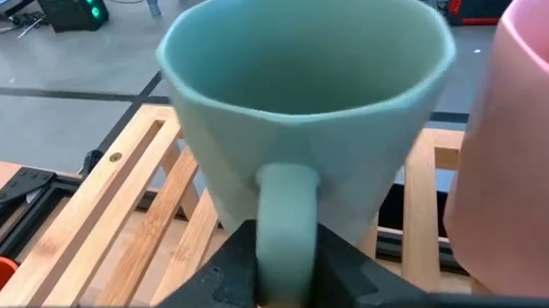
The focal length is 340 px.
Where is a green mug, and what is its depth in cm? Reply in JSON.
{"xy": [302, 103], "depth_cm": 14.7}
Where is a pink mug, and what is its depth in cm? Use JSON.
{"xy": [529, 155], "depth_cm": 8.9}
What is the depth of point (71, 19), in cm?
287.0
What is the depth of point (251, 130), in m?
0.081
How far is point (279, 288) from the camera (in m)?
0.081
